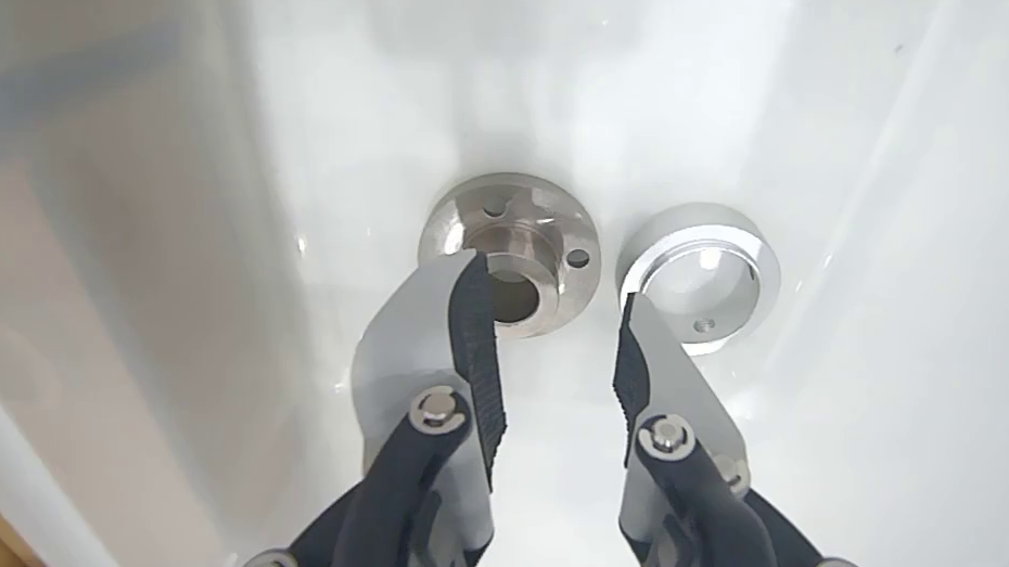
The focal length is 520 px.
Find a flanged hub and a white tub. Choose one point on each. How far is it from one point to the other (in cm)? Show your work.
Flanged hub: at (556, 244), depth: about 14.7 cm
White tub: at (93, 162), depth: about 9.2 cm
Gap in the image plane: about 8.7 cm
Depth gap = 14.7 - 9.2 = 5.5 cm
Total distance = sqrt(gap in the image plane^2 + depth gap^2) = sqrt(8.7^2 + 5.5^2) = 10.3 cm
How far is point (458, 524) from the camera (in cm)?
9.3
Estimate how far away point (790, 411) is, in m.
0.211
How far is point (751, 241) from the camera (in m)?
0.150
